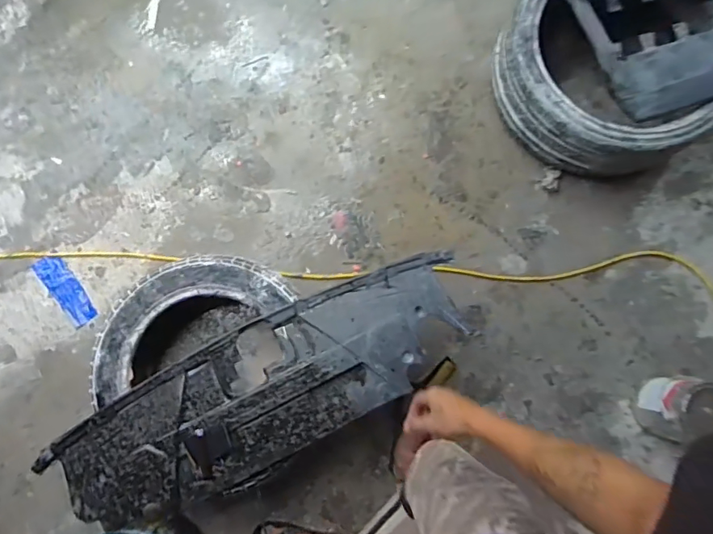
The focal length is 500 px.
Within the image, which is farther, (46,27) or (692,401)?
(46,27)

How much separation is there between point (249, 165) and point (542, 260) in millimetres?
945

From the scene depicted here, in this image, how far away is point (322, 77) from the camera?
1576 millimetres

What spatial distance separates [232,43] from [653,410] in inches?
63.61

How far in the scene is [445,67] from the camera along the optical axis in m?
1.591

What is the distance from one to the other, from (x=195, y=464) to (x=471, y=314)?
85.5 centimetres

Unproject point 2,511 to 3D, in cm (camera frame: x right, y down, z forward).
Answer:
(-100.6, 69.2, 139.1)

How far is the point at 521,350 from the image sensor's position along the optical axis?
1.512 m

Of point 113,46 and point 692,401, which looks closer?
point 692,401

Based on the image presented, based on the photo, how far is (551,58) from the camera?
1.746 metres

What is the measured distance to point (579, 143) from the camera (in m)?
1.350

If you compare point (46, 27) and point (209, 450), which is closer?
point (209, 450)

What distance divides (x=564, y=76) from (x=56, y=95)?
1.706 m

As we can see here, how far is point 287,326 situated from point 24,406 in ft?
2.759

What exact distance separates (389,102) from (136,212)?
86.7 centimetres

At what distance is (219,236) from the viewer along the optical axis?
1472 millimetres

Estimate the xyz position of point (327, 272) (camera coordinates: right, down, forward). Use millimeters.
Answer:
(-89, 14, 1484)

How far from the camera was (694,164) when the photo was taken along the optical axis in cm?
160.1

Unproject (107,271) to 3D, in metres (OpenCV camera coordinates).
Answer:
(-0.756, 0.013, 1.468)

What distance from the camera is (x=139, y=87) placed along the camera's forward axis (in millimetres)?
1538

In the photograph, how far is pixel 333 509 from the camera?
1434mm
